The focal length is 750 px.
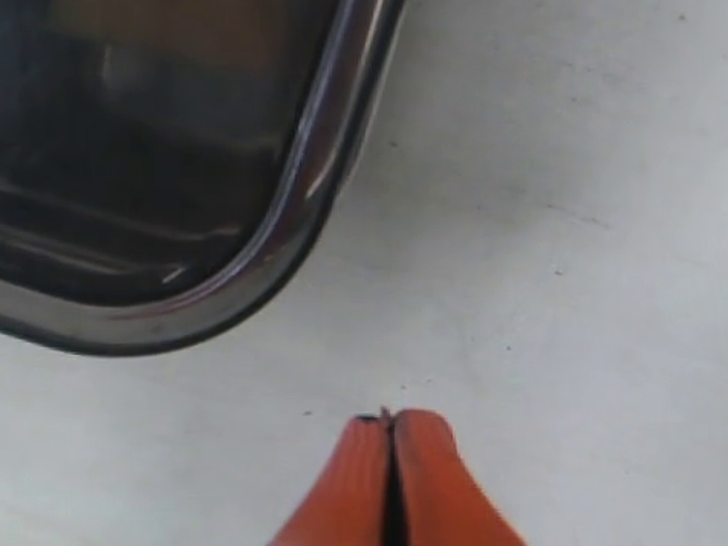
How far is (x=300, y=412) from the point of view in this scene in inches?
8.82

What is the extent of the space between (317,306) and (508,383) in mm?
58

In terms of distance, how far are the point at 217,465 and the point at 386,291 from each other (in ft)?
0.254

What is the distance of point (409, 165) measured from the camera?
0.647 feet

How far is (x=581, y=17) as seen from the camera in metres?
0.180

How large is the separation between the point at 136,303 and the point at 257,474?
0.353 ft

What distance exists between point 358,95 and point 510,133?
2.86 inches

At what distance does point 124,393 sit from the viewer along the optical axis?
230 millimetres

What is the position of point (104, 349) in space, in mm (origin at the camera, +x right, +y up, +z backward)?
(-47, -14, -141)

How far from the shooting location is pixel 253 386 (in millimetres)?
224

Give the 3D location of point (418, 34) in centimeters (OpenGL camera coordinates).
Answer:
(1.4, 5.9, -18.7)

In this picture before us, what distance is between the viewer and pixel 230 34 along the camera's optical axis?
187 millimetres

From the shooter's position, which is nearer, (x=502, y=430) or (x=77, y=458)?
(x=502, y=430)

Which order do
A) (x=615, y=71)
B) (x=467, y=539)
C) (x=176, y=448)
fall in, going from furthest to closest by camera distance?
(x=176, y=448), (x=615, y=71), (x=467, y=539)

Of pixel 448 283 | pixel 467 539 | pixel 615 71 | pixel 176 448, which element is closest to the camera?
pixel 467 539

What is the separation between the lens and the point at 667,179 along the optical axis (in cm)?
18.9

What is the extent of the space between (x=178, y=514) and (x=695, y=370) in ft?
0.525

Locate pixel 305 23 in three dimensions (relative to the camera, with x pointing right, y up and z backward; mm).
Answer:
(-14, 60, -183)

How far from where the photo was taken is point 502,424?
21.6 centimetres

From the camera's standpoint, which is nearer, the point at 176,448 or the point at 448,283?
the point at 448,283

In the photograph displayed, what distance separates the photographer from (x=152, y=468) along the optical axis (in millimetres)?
236

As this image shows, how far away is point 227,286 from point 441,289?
8.3 cm

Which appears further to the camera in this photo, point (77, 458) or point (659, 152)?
point (77, 458)
